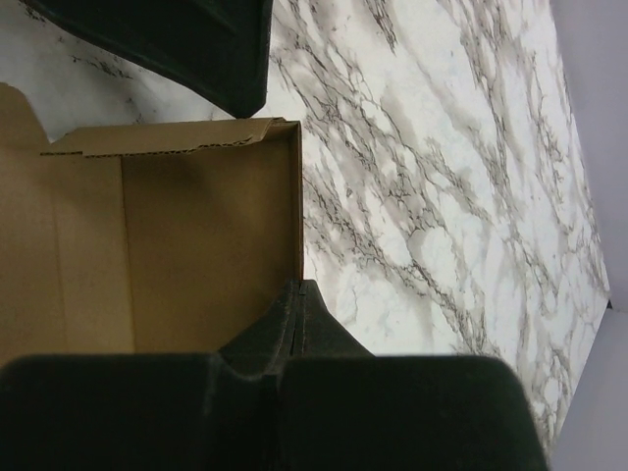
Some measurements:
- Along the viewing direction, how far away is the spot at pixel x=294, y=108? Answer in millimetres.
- 234 mm
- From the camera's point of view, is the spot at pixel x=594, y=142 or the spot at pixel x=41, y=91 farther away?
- the spot at pixel x=594, y=142
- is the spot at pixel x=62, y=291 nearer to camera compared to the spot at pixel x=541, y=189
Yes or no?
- yes
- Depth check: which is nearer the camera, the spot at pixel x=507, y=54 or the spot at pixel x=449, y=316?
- the spot at pixel x=449, y=316
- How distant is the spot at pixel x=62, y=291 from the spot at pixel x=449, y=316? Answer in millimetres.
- 298 mm
